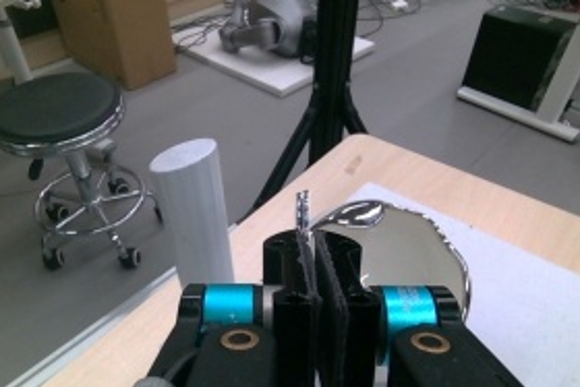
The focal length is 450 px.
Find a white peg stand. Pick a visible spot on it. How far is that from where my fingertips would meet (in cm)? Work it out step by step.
Where the fingertips would meet: at (303, 277), depth ≈ 11.4 cm
White peg stand: at (183, 168), depth ≈ 12.5 cm
Ahead = object depth - fingertip depth = 12.5 - 11.4 = 1.1 cm
Right of the fingertips ≈ -3.2 cm
Down from the fingertips ≈ -2.9 cm
Distance = sqrt(ahead^2 + right^2 + down^2) = sqrt(1.1^2 + (-3.2)^2 + (-2.9)^2) = 4.5 cm
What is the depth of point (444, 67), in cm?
219.6
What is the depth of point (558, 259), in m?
0.468
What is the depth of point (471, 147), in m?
1.722
